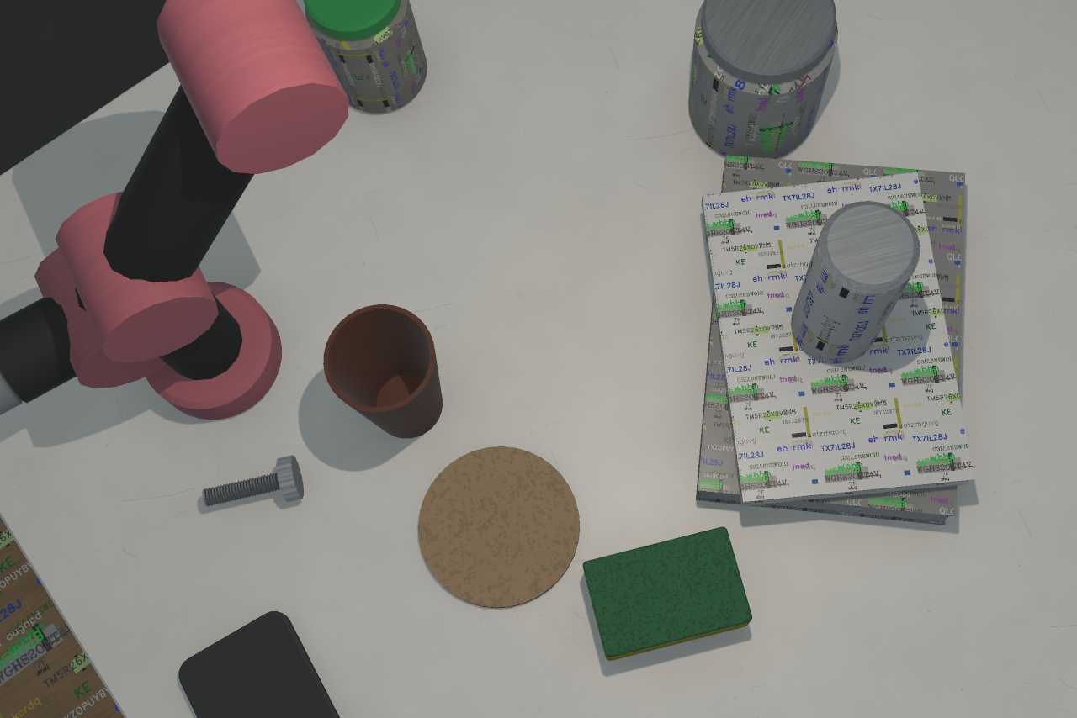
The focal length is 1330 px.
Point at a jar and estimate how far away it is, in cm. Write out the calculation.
Position in the image: (760, 73)
Edge pixels: (690, 73), (826, 80)
Apparent size = sqrt((826 - 690)**2 + (80 - 73)**2) = 136 px
Physical size ~ 8.5 cm
Depth = focal length * physical size / apparent size = 1330 * 8.5 / 136 = 83.1 cm
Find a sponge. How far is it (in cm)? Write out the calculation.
Position in the image: (666, 593)
Edge pixels: (594, 612), (740, 575)
Apparent size = sqrt((740 - 594)**2 + (612 - 575)**2) = 151 px
Physical size ~ 9.1 cm
Depth = focal length * physical size / apparent size = 1330 * 9.1 / 151 = 80.2 cm
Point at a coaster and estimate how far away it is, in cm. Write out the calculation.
Position in the image: (499, 527)
Edge pixels: (418, 527), (579, 527)
Apparent size = 579 - 418 = 161 px
Physical size ~ 10.3 cm
Depth = focal length * physical size / apparent size = 1330 * 10.3 / 161 = 85.1 cm
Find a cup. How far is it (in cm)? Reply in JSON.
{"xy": [385, 369], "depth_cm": 86.7}
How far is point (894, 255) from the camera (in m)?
0.699
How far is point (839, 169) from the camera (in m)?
0.875
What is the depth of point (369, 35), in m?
0.848
